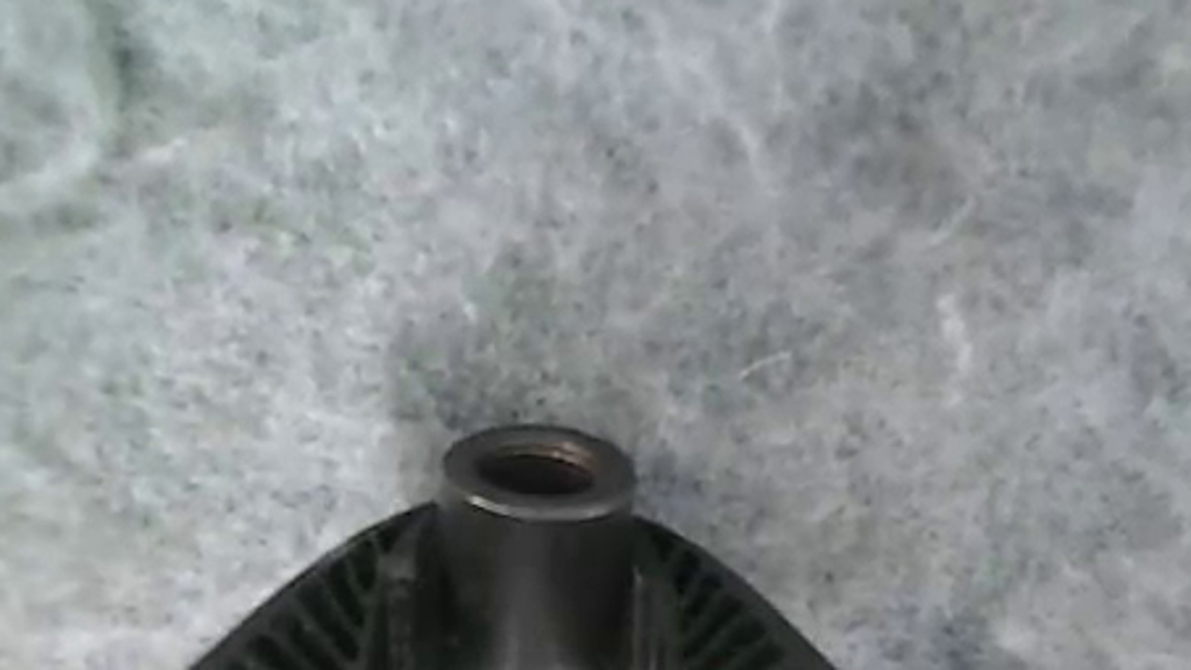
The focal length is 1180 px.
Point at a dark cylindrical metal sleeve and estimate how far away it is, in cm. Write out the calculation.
Location: (535, 503)
Endpoints: (452, 618), (618, 624)
Apparent size = √((618 − 452)² + (624 − 618)²) = 166 px
True size ≈ 1.5 cm
Distance = focal length × true size / apparent size = 1180 × 1.5 / 166 = 10.7 cm
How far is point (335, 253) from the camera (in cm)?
11.3
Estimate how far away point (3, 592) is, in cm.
12.4
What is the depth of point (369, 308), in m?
0.115
